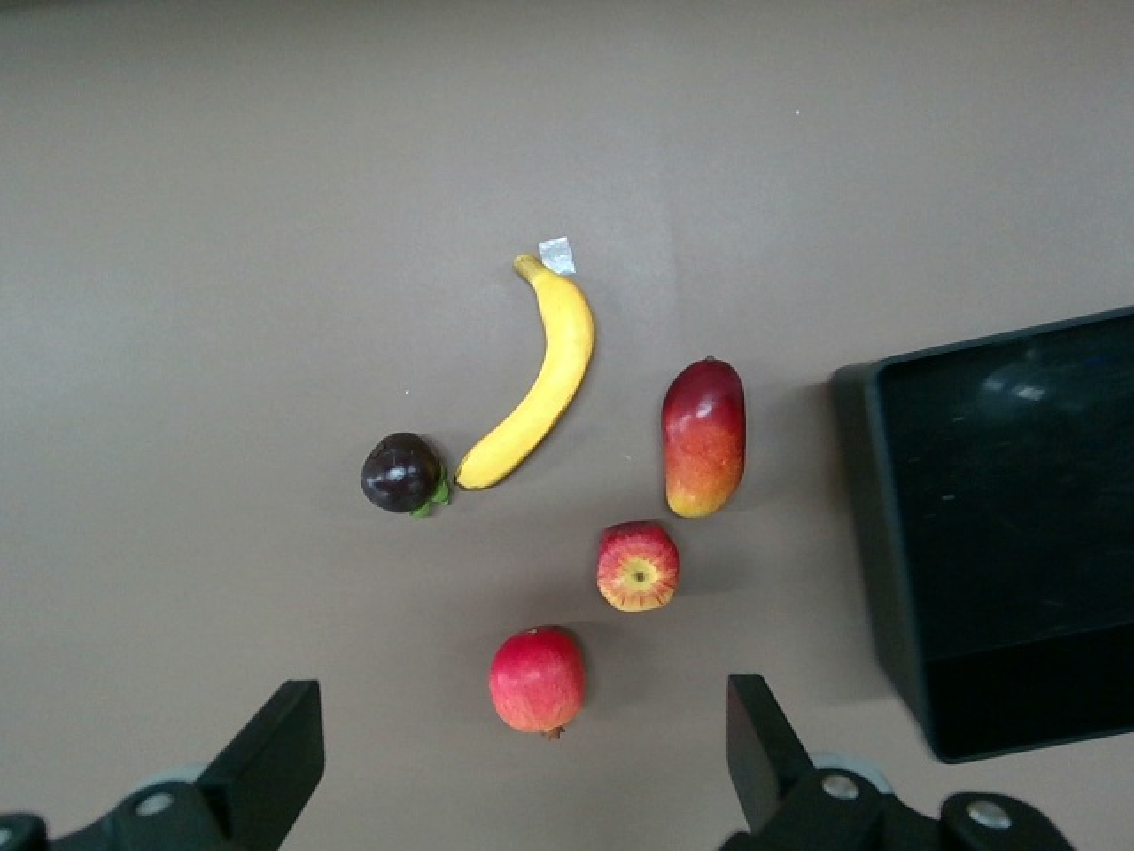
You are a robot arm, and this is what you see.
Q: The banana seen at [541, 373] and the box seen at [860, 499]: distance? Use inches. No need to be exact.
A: about 10 in
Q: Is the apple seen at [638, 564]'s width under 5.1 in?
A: yep
